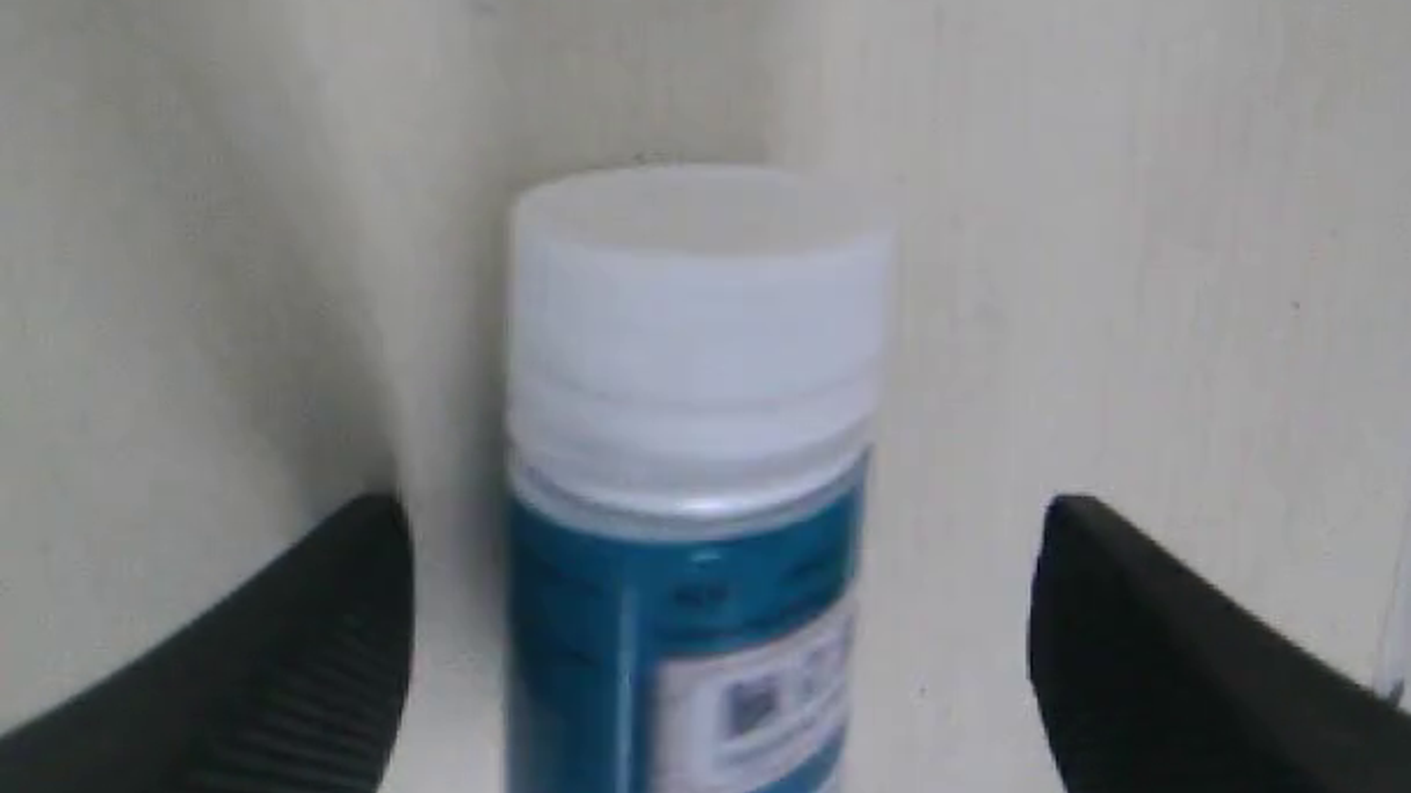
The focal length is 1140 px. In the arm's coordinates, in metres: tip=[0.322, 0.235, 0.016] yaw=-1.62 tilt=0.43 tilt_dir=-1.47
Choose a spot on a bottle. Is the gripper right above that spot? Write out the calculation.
Bottle: at (695, 504)
Where the gripper would land: (734, 571)
Gap right in the picture ≈ -0.011 m
Gap up in the picture ≈ 0.017 m
Picture right, in the arm's axes = (cos(yaw), sin(yaw)) = (cos(-1.62), sin(-1.62)) = (-0.049, -0.999)
Picture up, in the arm's axes = (-sin(yaw), cos(yaw)) = (0.999, -0.049)
Move = gap right × picture right + gap up × picture up = -0.011 × (-0.049, -0.999) + 0.017 × (0.999, -0.049) = (0.018, 0.010) m
Target = tip + move = (0.322, 0.235) + (0.018, 0.010) = (0.340, 0.245) m
Distance to move = √(0.018² + 0.010²) = 0.021 m
Lined up (within 0.02 m)? 0.021 ≥ 0.02, so no
